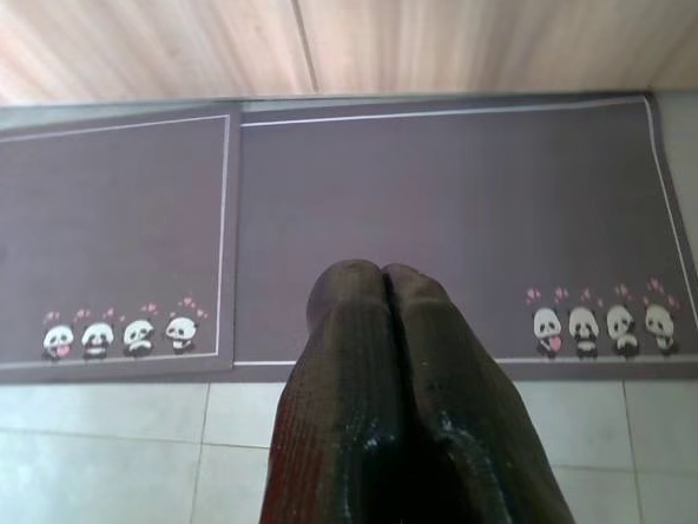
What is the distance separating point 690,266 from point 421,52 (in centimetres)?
48.6

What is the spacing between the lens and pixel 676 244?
0.684 meters

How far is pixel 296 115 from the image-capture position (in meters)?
0.795

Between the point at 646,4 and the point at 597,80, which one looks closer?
the point at 646,4

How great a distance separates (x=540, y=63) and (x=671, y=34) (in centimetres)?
16.0

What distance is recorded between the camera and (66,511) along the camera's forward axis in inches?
26.13

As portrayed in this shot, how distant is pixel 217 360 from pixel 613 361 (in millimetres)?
547

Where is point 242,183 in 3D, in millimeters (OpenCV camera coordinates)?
(-172, -126, 769)

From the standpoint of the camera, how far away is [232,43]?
674 mm

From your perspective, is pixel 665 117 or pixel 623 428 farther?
pixel 665 117

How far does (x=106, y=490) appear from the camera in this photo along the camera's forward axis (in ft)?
2.183

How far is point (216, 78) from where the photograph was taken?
750mm

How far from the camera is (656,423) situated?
0.617 m

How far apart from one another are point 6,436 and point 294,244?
0.505 metres

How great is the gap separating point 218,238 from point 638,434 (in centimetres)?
64.1

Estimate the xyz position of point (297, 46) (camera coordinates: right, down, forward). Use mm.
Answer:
(-73, -307, 677)

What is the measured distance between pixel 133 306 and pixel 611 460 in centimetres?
69.5

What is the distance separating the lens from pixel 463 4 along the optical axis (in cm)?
59.1

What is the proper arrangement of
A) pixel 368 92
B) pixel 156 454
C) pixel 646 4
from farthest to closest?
pixel 368 92 → pixel 156 454 → pixel 646 4

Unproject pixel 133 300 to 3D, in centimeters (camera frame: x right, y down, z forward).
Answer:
(-32.8, 5.8, 72.9)

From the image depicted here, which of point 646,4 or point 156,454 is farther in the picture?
point 156,454

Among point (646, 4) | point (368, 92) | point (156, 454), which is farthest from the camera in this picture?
point (368, 92)

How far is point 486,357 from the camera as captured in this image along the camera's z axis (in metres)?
0.068
